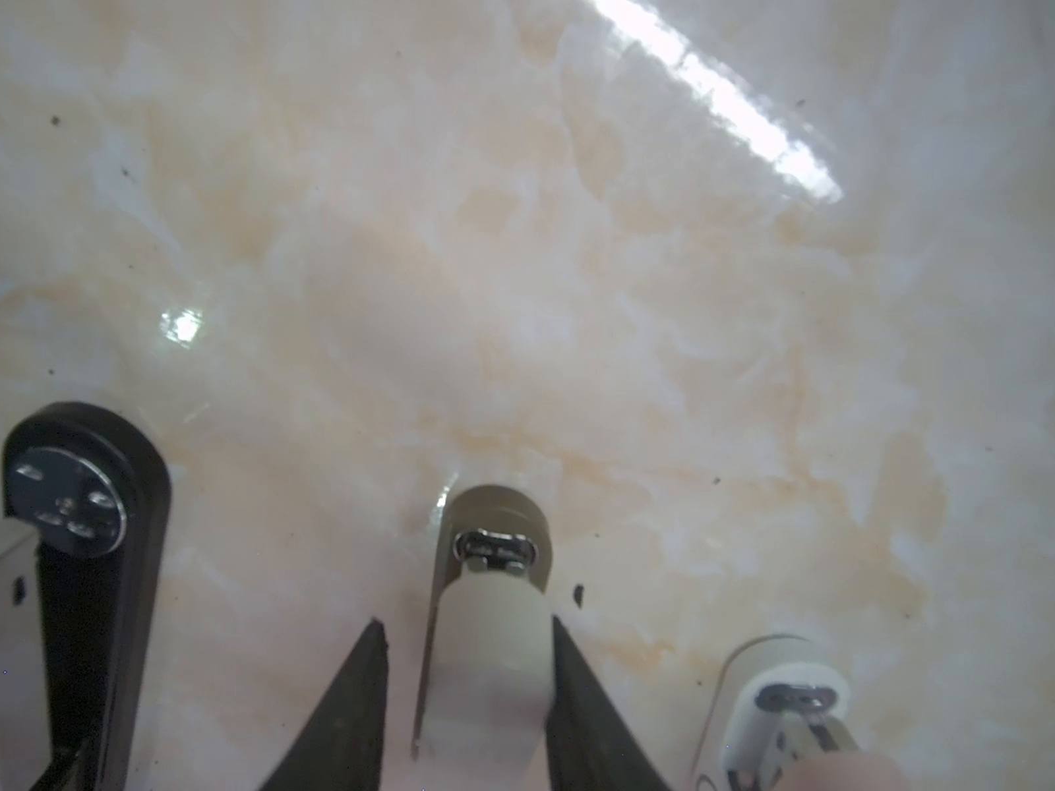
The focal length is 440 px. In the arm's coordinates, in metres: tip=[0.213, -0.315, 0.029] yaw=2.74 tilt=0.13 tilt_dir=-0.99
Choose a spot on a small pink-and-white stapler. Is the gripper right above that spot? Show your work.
Small pink-and-white stapler: pixel (794, 691)
Going straight down, the gripper lands at: (467, 565)
Offset right in the picture ≈ 0.082 m
Offset up in the picture ≈ -0.023 m
Picture right, in the arm's axes = (cos(yaw), sin(yaw)) = (cos(2.74), sin(2.74)) = (-0.920, 0.391)
Picture up, in the arm's axes = (-sin(yaw), cos(yaw)) = (-0.391, -0.920)
Move = offset right × picture right + offset up × picture up = 0.082 × (-0.920, 0.391) + (-0.023) × (-0.391, -0.920) = (-0.066, 0.053) m
New position = tip + move = (0.213, -0.315) + (-0.066, 0.053) = (0.147, -0.262) m
Distance to move = √((-0.066)² + 0.053²) = 0.085 m
Lined up (within 0.02 m)? 0.085 ≥ 0.02, so no
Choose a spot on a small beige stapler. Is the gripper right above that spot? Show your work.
Small beige stapler: pixel (492, 617)
Going straight down, the gripper lands at: (467, 565)
Offset right in the picture ≈ 0.007 m
Offset up in the picture ≈ 0.022 m (measured in the arm's xy plane; from this camera angle, the point appears below the landing spot)
Picture right, in the arm's axes = (cos(yaw), sin(yaw)) = (cos(2.74), sin(2.74)) = (-0.920, 0.391)
Picture up, in the arm's axes = (-sin(yaw), cos(yaw)) = (-0.391, -0.920)
Move = offset right × picture right + offset up × picture up = 0.007 × (-0.920, 0.391) + 0.022 × (-0.391, -0.920) = (-0.015, -0.018) m
New position = tip + move = (0.213, -0.315) + (-0.015, -0.018) = (0.198, -0.333) m
Distance to move = √((-0.015)² + (-0.018)²) = 0.023 m
Lined up (within 0.02 m)? 0.023 ≥ 0.02, so no
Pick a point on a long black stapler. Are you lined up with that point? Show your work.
Long black stapler: pixel (85, 506)
Going straight down, the gripper lands at: (467, 565)
Offset right in the picture ≈ -0.091 m
Offset up in the picture ≈ 0.020 m
Picture right, in the arm's axes = (cos(yaw), sin(yaw)) = (cos(2.74), sin(2.74)) = (-0.920, 0.391)
Picture up, in the arm's axes = (-sin(yaw), cos(yaw)) = (-0.391, -0.920)
Move = offset right × picture right + offset up × picture up = -0.091 × (-0.920, 0.391) + 0.020 × (-0.391, -0.920) = (0.076, -0.054) m
New position = tip + move = (0.213, -0.315) + (0.076, -0.054) = (0.289, -0.369) m
Distance to move = √(0.076² + (-0.054)²) = 0.093 m
Lined up (within 0.02 m)? 0.093 ≥ 0.02, so no
